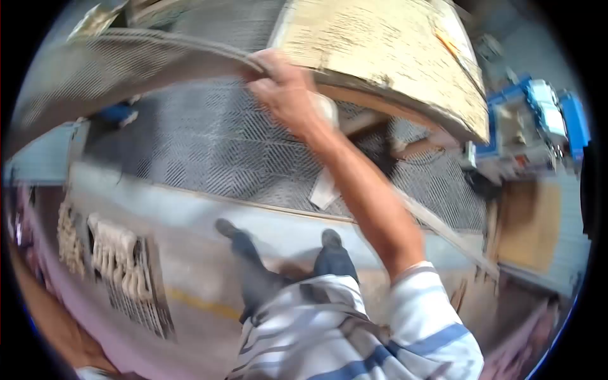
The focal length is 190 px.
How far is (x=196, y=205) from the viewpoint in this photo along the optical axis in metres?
1.182

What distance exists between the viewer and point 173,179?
121.4 centimetres

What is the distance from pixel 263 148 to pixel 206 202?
1.718 ft

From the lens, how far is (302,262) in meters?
0.905

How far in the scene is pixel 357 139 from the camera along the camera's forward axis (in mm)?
1238

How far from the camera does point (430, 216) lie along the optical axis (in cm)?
119.7

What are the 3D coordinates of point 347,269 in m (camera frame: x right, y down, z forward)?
(0.163, 0.269, 0.608)

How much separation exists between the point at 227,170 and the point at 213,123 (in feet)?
1.210

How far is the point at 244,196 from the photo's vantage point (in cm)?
122.9

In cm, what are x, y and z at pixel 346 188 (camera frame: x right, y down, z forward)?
(5.9, -0.2, 24.3)

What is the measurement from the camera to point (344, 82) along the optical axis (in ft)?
1.527

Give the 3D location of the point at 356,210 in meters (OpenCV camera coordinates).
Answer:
(0.075, 0.027, 0.250)

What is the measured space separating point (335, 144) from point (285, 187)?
101.0 centimetres

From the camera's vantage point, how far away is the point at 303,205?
4.060 feet

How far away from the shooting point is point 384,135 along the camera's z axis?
1219mm
